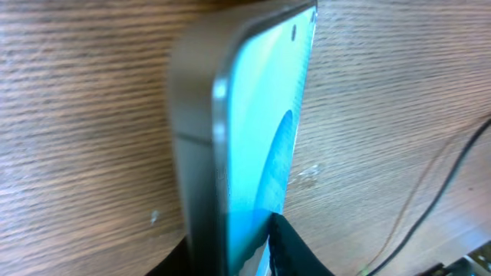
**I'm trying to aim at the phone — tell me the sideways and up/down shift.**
Left 0.0 cm, up 6.4 cm

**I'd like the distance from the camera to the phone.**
6.1 cm

